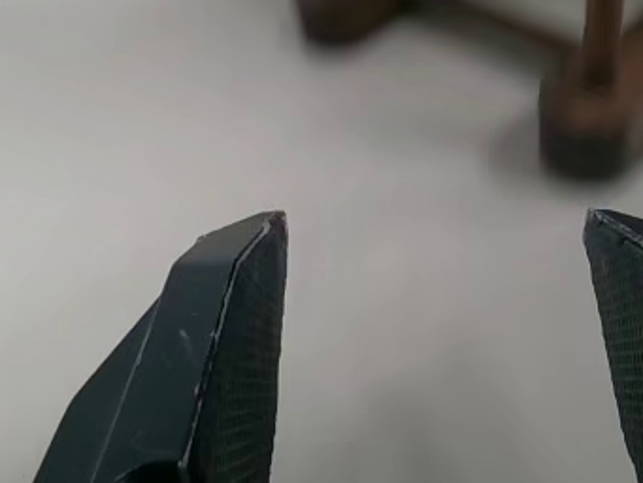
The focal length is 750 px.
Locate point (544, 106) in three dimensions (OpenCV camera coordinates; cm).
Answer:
(5.1, -3.1, 16.7)

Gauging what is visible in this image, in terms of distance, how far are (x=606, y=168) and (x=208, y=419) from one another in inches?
5.16

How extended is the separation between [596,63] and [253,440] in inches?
4.76

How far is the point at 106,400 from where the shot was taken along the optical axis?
0.068 meters

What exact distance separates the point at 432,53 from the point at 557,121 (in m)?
0.067

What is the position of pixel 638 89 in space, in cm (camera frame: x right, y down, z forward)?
(7.2, -3.4, 16.2)

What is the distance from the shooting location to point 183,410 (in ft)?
0.214

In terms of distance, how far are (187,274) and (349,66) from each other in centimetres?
15.8

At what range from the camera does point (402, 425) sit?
0.116m

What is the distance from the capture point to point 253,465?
0.262ft

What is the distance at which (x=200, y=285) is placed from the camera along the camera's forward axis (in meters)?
0.077

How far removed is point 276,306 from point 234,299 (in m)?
0.019

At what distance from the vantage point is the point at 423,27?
0.756 feet

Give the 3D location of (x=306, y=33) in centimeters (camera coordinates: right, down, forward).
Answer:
(-0.5, -6.6, 23.2)

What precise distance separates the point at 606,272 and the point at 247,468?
5.2 cm

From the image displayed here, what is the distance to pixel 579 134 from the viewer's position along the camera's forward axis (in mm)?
162

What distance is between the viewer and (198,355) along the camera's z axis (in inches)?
2.72

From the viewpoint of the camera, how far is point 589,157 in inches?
6.56
